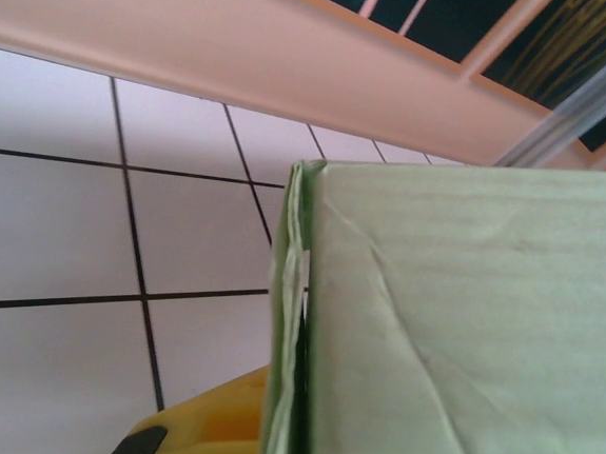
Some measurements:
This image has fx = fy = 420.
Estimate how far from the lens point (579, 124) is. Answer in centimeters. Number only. 64.7
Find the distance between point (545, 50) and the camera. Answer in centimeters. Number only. 53.2
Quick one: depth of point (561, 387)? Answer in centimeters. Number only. 6.2
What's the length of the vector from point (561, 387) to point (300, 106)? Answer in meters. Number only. 0.437
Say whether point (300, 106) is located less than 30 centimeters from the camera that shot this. no
